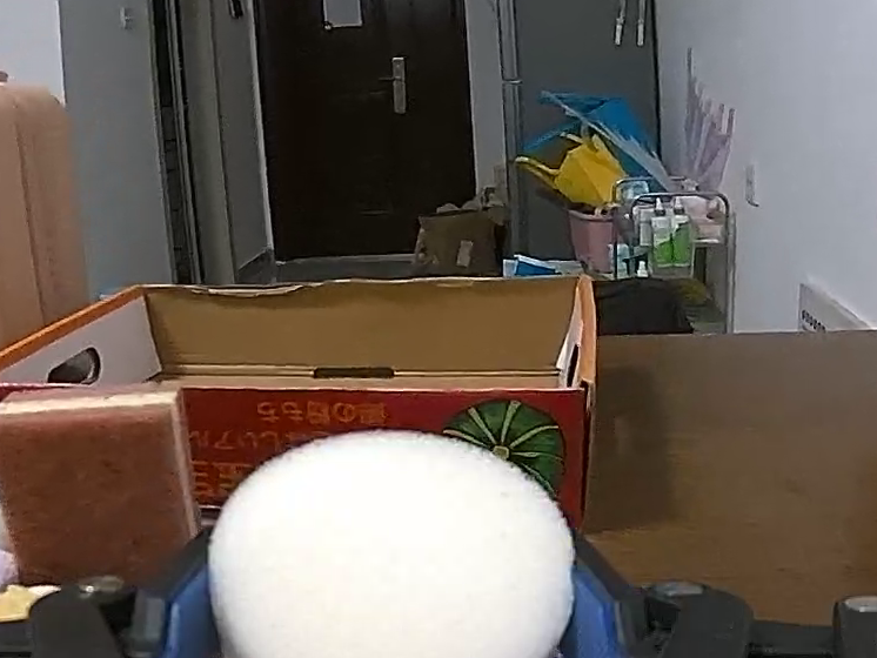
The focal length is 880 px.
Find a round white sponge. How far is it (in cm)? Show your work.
Location: (386, 592)
Edges: (212, 609), (573, 609)
Size in pixels = 573 - 212 = 361 px
True size ≈ 5.0 cm
Depth = focal length × true size / size in pixels = 880 × 5.0 / 361 = 12.2 cm
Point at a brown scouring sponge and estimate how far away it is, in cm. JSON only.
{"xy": [89, 488], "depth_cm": 29.4}
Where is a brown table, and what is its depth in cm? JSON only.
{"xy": [859, 551], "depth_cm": 34.1}
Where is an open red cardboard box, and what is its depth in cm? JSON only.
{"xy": [513, 421], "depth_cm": 37.1}
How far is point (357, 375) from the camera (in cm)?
62.3
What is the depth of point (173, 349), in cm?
64.9
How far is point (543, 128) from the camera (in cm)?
299.8
